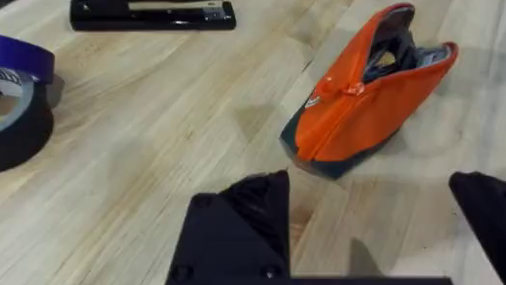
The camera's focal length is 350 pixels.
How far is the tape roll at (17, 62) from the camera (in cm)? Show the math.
Actual size: about 10.2 cm
Edge pixels: (18, 41), (18, 164)
Size in pixels = 164 - 41 = 123 px
Depth = focal length * actual size / size in pixels = 350 * 10.2 / 123 = 29.0 cm
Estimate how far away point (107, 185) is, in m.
0.31
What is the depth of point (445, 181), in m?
0.40
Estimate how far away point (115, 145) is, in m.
0.34
